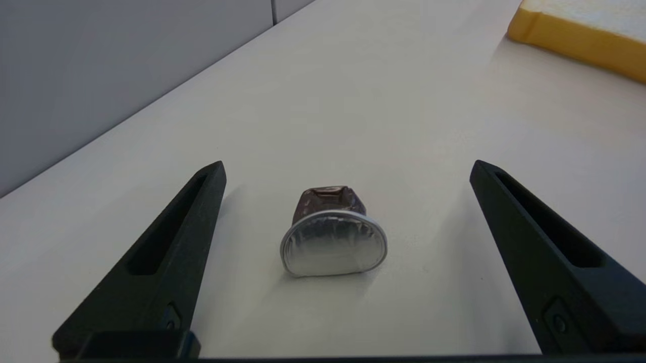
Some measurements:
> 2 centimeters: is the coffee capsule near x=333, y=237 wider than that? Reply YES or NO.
YES
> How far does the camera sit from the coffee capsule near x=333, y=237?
0.107 meters
